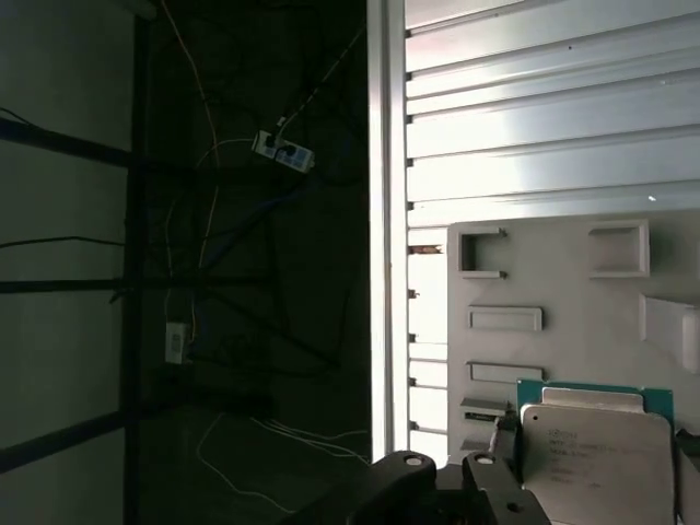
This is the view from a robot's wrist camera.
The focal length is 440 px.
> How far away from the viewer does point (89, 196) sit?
around 1.37 m
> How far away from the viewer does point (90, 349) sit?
around 1.37 m
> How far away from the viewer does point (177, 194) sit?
around 1.44 m
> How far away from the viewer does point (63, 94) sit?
around 1.28 m
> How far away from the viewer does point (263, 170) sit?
around 1.32 m
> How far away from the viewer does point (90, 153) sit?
around 1.36 m
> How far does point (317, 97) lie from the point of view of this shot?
around 1.25 m
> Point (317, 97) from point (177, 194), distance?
around 0.57 m
